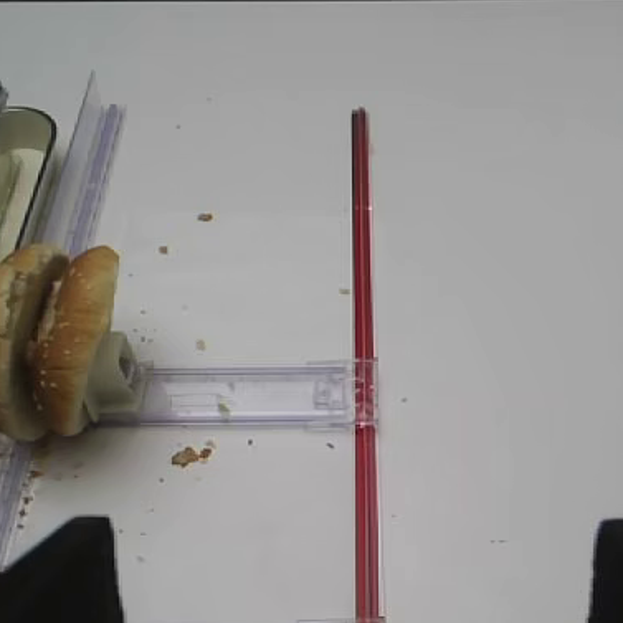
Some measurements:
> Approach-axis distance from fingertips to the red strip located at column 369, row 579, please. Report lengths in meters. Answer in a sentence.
The approach depth from the fingertips to the red strip located at column 369, row 579 is about 0.189 meters.
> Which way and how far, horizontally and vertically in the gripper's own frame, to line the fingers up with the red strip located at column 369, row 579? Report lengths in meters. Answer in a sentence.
To line the gripper up with the red strip located at column 369, row 579 in its own frame, it should move 0.007 meters to the right and 0.143 meters down.
